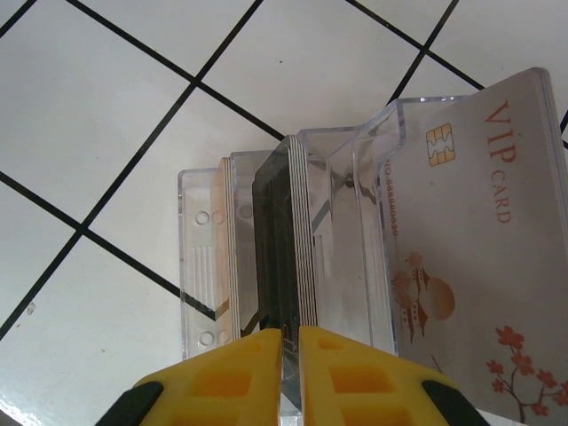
After rotating the image a quarter turn to the left, would the white card near 470,231 sit above or below the boxed dark card near 271,248?
Answer: above
Which word, left or right, makes 'the white card near 470,231 is not to the ___ of the gripper' true from the camera's view?
Answer: left
